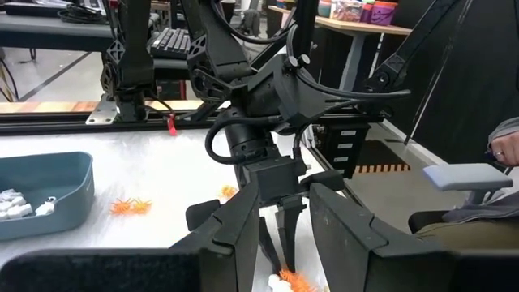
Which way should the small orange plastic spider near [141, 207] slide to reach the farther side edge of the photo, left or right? Right
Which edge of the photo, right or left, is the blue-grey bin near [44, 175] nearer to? Left
